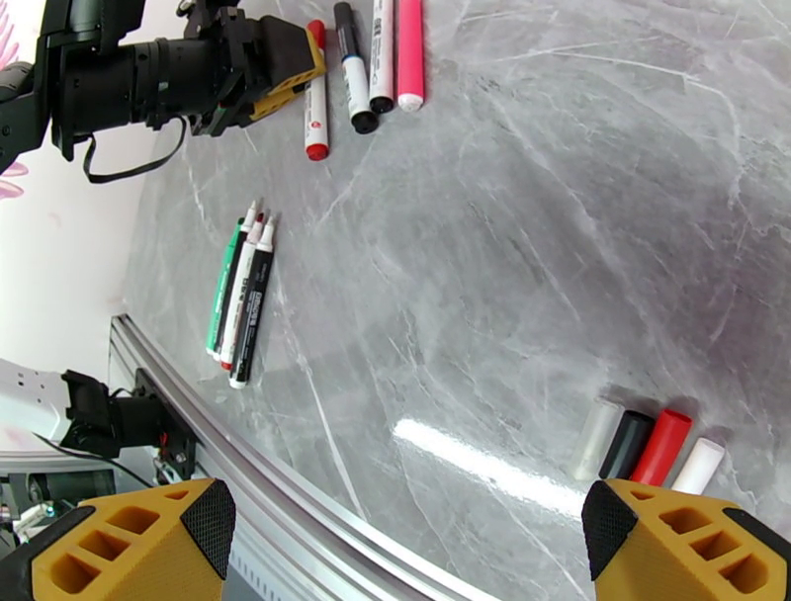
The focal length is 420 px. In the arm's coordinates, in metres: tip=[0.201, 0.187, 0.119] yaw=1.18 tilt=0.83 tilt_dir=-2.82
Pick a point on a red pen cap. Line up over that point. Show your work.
Red pen cap: at (671, 428)
Going straight down, the gripper lands at: (552, 427)
Gap right in the image ≈ 0.058 m
Gap up in the image ≈ 0.002 m
Image right, in the arm's axes = (cos(yaw), sin(yaw)) = (cos(1.18), sin(1.18)) = (0.381, 0.925)
Image up, in the arm's axes = (-sin(yaw), cos(yaw)) = (-0.925, 0.381)
Move = gap right * image right + gap up * image up = 0.058 * (0.381, 0.925) + 0.002 * (-0.925, 0.381) = (0.020, 0.054) m
New position = tip + move = (0.201, 0.187) + (0.020, 0.054) = (0.221, 0.241) m
Length of the move = sqrt(0.020^2 + 0.054^2) = 0.058 m
Already lined up (within 0.02 m)? 0.058 >= 0.02, so no
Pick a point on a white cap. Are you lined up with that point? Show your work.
White cap: at (594, 441)
Going straight down, the gripper lands at: (552, 427)
Gap right in the image ≈ 0.023 m
Gap up in the image ≈ -0.003 m
Image right, in the arm's axes = (cos(yaw), sin(yaw)) = (cos(1.18), sin(1.18)) = (0.381, 0.925)
Image up, in the arm's axes = (-sin(yaw), cos(yaw)) = (-0.925, 0.381)
Move = gap right * image right + gap up * image up = 0.023 * (0.381, 0.925) + (-0.003) * (-0.925, 0.381) = (0.012, 0.020) m
New position = tip + move = (0.201, 0.187) + (0.012, 0.020) = (0.213, 0.207) m
Length of the move = sqrt(0.012^2 + 0.020^2) = 0.023 m
Lined up (within 0.02 m)? 0.023 >= 0.02, so no
